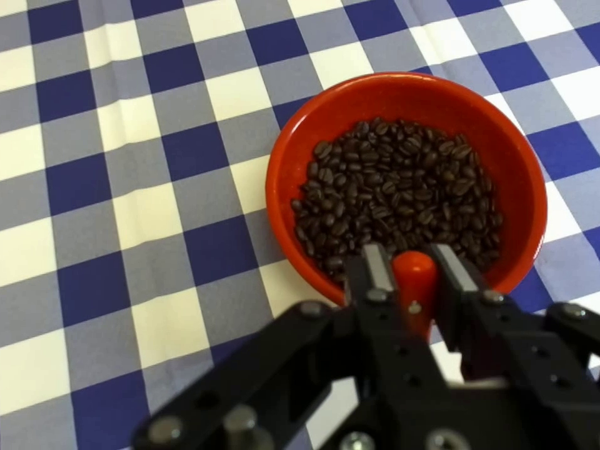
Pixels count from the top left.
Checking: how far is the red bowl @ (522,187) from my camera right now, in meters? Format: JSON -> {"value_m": 0.280}
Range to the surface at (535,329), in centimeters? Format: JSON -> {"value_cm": 10.8}
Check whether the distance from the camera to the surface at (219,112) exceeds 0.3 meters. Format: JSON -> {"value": true}
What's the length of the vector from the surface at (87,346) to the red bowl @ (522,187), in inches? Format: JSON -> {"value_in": 11.6}
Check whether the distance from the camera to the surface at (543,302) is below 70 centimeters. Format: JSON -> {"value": true}
